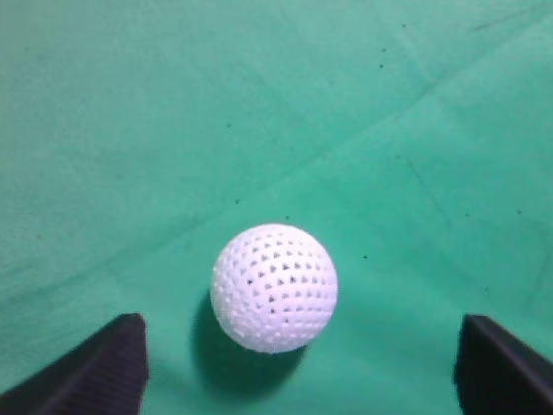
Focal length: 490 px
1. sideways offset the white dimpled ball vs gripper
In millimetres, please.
left: 8 mm
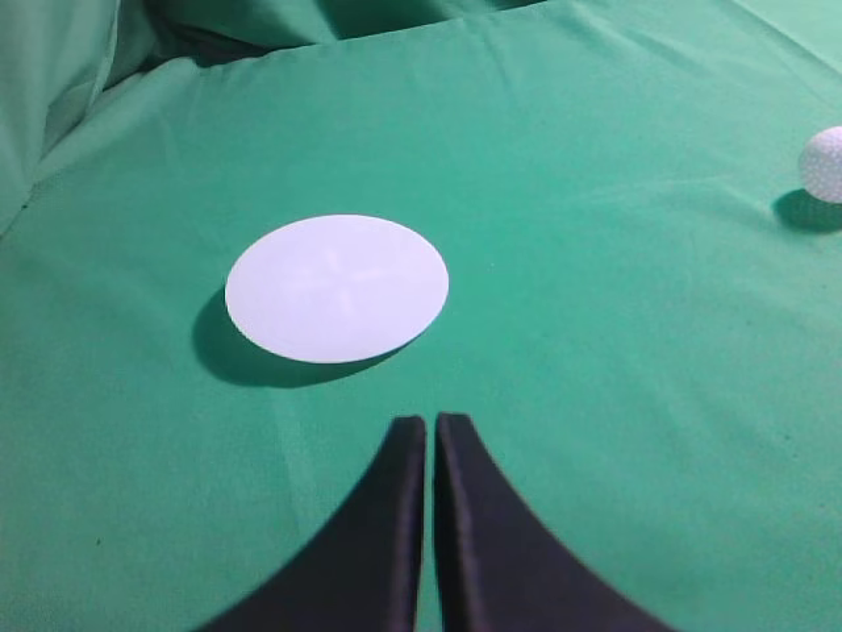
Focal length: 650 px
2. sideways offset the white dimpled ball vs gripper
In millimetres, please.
right: 202 mm
